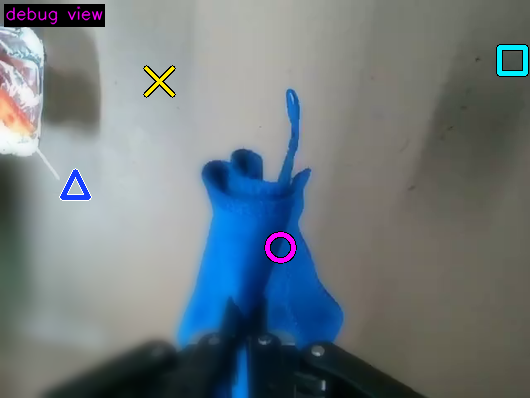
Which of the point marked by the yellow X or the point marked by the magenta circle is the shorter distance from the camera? The point marked by the magenta circle
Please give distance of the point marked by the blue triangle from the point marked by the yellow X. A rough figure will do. Around 217 mm
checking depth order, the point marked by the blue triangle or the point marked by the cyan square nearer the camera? The point marked by the cyan square
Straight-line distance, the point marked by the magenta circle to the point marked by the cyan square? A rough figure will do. Around 407 mm
